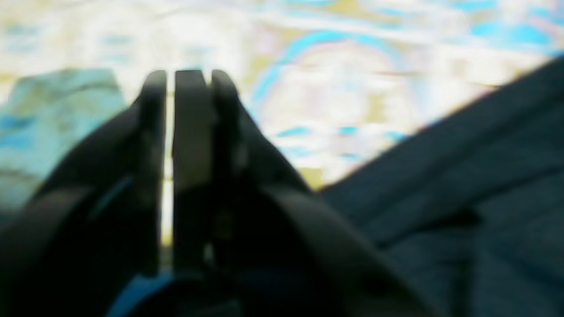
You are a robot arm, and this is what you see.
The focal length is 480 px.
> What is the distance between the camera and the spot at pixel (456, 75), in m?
Roughly 0.221 m.
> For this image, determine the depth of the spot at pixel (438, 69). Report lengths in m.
Roughly 0.216 m.
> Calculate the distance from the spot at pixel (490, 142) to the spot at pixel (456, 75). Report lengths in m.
Roughly 0.035 m.
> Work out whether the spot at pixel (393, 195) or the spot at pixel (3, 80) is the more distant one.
The spot at pixel (393, 195).
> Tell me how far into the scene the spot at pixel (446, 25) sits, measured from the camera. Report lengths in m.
Roughly 0.218 m.
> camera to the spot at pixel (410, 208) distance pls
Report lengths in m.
Roughly 0.209 m.
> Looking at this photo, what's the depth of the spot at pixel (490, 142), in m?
Roughly 0.232 m.
